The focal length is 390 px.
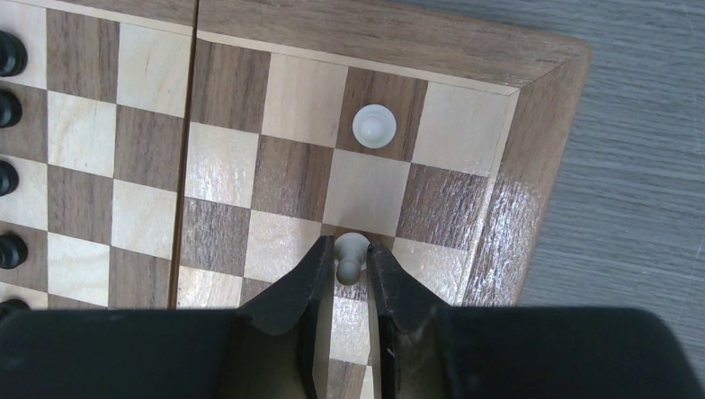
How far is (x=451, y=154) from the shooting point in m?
0.147

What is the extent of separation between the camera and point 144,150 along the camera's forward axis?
15.8cm

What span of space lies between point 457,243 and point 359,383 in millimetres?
78

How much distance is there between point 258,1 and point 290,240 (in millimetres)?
91

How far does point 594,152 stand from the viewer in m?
0.165

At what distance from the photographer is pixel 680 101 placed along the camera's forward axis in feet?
0.516

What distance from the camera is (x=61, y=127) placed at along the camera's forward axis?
15.9cm

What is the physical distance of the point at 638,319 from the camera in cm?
3.3

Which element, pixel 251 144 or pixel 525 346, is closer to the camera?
pixel 525 346

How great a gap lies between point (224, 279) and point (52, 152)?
8.9 centimetres

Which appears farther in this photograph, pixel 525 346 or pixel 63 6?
pixel 63 6

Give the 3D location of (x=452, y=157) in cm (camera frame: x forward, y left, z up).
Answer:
(14.7, -3.8, 1.6)

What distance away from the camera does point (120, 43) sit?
14.9 centimetres

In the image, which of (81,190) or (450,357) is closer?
(450,357)

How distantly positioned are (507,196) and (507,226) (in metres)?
0.012

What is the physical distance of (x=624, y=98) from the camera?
15.9cm

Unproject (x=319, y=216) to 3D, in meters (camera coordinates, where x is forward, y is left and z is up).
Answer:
(0.157, 0.013, -0.007)

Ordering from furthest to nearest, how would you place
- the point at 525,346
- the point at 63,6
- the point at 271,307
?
the point at 63,6 → the point at 271,307 → the point at 525,346

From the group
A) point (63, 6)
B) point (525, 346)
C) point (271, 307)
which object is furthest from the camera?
point (63, 6)

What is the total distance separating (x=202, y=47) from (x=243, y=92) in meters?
0.022

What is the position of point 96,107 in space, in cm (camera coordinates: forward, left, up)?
(15.6, 10.3, 3.7)

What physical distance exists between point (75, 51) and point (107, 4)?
2.3cm

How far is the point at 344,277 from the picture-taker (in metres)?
0.142
